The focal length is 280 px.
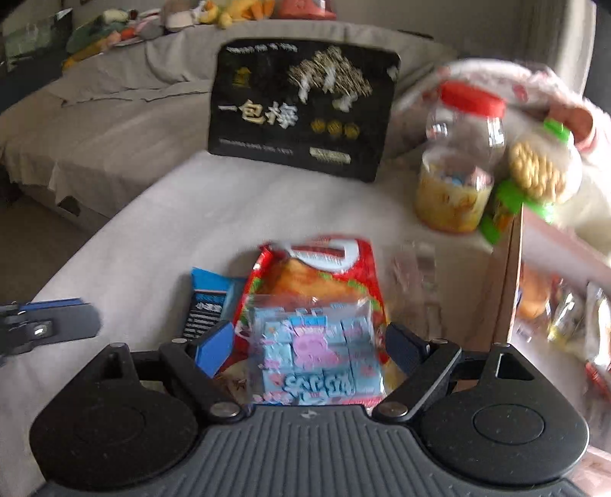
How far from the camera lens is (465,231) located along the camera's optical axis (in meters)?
0.272

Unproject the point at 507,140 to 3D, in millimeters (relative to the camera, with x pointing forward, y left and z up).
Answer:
(223, -204, 121)

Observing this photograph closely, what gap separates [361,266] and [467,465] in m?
0.189

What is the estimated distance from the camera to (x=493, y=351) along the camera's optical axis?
77 mm

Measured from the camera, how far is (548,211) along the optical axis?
21.9 cm

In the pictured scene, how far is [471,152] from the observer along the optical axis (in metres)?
0.228

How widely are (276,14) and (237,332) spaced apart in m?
1.159

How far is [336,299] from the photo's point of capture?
6.96 inches

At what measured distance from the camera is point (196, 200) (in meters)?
0.298

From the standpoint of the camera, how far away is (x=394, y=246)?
0.260m

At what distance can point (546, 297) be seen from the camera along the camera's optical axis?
19.1 cm

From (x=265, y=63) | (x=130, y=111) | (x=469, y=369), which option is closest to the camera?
(x=469, y=369)

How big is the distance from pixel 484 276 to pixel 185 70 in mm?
1271

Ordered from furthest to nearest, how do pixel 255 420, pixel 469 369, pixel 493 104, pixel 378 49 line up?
pixel 378 49
pixel 493 104
pixel 469 369
pixel 255 420

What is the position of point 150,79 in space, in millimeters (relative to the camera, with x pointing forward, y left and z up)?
(983, 736, 829)

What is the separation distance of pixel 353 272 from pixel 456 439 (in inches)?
6.81

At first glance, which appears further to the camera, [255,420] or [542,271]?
[542,271]

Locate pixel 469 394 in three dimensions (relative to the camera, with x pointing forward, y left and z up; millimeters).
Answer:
(56, -39, -33)

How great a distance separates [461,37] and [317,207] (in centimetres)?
97.6

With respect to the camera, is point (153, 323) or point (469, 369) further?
point (153, 323)

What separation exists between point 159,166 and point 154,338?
46.3 cm

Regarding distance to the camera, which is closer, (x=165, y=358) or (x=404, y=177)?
(x=165, y=358)

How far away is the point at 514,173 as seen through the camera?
0.222 m
